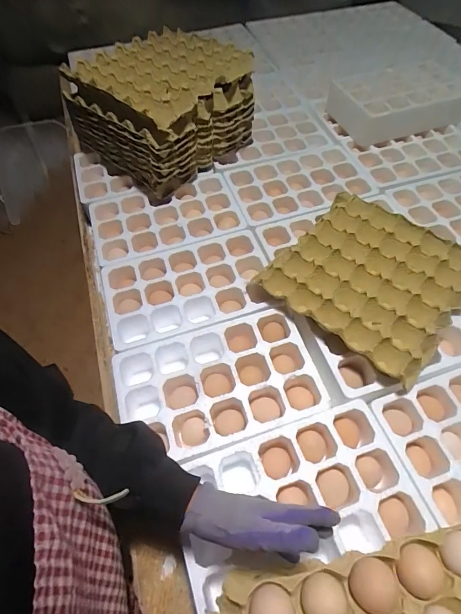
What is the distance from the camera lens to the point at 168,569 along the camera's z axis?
0.46 meters

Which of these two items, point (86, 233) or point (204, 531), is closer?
point (204, 531)

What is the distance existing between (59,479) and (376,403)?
1.360 feet

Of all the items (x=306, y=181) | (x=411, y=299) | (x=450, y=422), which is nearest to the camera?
(x=450, y=422)

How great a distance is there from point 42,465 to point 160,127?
0.59 meters

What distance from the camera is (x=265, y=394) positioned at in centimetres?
53.9

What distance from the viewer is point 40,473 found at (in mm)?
236

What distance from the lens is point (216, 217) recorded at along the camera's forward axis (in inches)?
28.03

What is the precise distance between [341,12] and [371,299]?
130.8 cm

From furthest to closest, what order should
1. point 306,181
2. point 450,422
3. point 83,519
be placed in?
point 306,181 > point 450,422 > point 83,519

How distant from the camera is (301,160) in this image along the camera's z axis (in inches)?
32.15

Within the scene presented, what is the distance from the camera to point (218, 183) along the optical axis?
784 millimetres

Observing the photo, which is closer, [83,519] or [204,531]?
[83,519]

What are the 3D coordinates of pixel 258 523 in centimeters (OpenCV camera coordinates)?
(2.7, 20.7, 33.3)

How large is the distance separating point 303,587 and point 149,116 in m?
0.71

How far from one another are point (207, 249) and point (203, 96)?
0.996 feet

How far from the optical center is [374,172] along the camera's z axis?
78.2 centimetres

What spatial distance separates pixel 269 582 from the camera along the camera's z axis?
1.082 feet

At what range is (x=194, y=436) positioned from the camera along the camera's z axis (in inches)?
20.77

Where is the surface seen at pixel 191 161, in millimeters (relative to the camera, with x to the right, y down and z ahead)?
(-84, -311, 745)

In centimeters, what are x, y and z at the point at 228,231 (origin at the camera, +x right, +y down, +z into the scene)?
(-0.4, -15.1, 69.8)

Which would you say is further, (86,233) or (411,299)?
(86,233)

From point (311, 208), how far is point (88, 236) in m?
0.50
